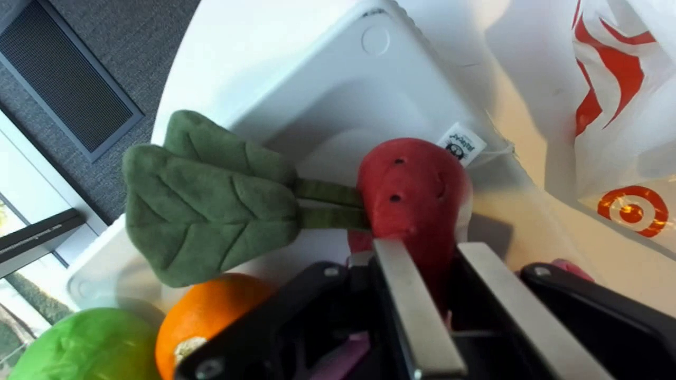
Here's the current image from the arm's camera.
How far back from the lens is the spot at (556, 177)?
Roughly 14.0 inches.
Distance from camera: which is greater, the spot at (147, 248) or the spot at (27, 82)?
The spot at (27, 82) is deeper.
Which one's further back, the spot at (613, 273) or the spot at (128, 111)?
The spot at (128, 111) is farther.
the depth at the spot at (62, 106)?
That's 45.5 inches.
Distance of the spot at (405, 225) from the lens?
It's roughly 5.2 inches from the lens.
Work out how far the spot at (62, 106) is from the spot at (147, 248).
I'd say 50.1 inches.
